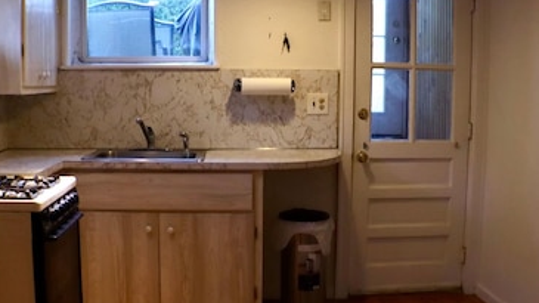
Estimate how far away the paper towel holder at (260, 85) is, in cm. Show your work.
Opposite edges: (233, 85), (295, 86)
Physical size ≈ 36.5 cm
Apparent size = √((295 − 233)² + (86 − 85)²) = 62 px
Focal length ≈ 680 px
Distance from the camera = focal length × physical size / apparent size = 680 × 36.5 / 62 = 400.3 cm
